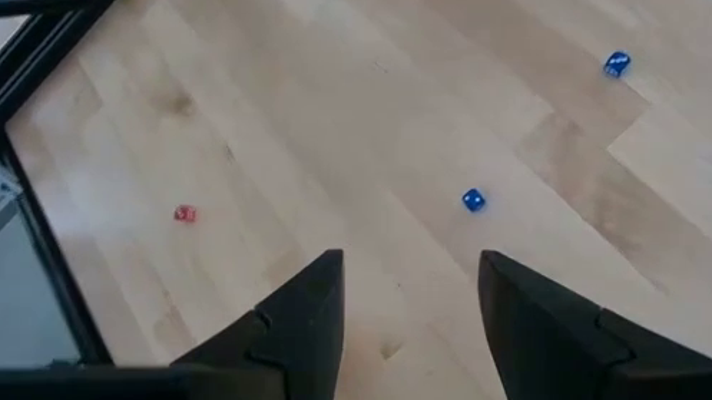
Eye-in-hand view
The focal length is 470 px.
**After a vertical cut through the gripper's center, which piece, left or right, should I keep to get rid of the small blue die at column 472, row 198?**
left

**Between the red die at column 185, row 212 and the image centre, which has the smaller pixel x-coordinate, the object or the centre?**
the object

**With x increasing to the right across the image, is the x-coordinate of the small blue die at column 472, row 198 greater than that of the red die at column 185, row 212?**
yes

